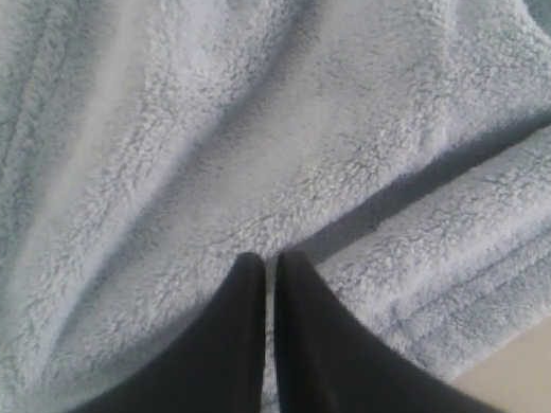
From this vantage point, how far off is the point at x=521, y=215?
~161 mm.
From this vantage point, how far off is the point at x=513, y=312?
~176 mm.
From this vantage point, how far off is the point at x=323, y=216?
~156 mm.
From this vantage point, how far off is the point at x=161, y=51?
~141 mm.
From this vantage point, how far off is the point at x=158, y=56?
~141 mm.
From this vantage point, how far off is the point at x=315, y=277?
~102 mm.
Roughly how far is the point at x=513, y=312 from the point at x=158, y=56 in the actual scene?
~138 mm.
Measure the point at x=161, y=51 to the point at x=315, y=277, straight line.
~79 mm.
